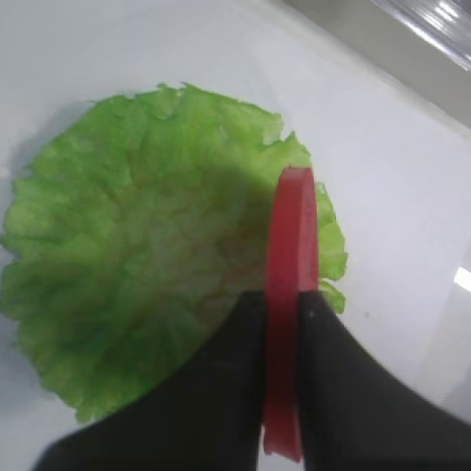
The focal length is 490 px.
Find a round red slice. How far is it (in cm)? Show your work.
Position in the image: (291, 228)
Edges: (282, 455), (298, 167)
Apparent size = √((298 - 282)² + (455 - 167)²) = 288 px
Physical size ≈ 7.3 cm
Depth = focal length · physical size / apparent size = 490 · 7.3 / 288 = 12.4 cm
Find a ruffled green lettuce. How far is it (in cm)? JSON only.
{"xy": [129, 274], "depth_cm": 17.0}
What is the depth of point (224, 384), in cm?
7.6
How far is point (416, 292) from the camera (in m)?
0.23
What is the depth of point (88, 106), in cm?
18.4
